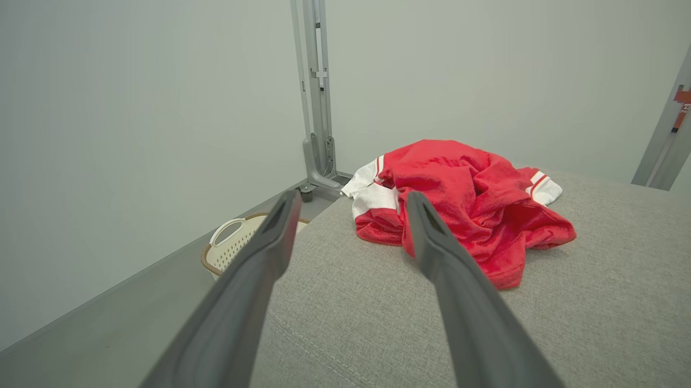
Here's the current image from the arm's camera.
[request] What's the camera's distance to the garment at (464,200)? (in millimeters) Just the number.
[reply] 275
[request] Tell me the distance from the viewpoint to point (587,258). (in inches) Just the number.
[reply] 10.6
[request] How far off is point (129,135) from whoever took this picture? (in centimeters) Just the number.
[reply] 61.3
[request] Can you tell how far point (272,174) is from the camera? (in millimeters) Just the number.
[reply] 975
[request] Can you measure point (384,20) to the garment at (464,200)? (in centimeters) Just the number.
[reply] 76.9
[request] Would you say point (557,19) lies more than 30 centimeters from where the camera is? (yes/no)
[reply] Yes
